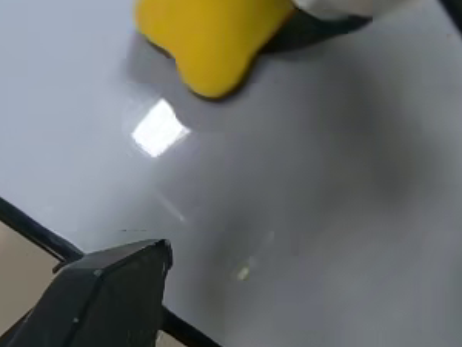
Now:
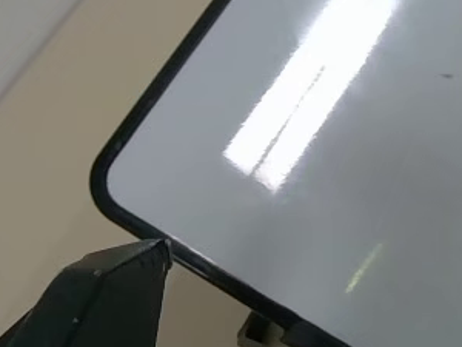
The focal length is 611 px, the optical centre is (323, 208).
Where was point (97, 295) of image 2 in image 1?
on the gripper
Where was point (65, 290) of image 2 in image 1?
on the gripper
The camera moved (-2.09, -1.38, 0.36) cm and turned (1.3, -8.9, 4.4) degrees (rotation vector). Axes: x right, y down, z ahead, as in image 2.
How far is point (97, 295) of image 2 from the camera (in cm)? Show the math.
Match in image 1: it moves with the camera, so can't triangulate
Estimated depth ≈ 7.3 cm
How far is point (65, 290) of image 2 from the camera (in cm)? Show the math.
Match in image 1: it moves with the camera, so can't triangulate
Estimated depth ≈ 7.3 cm
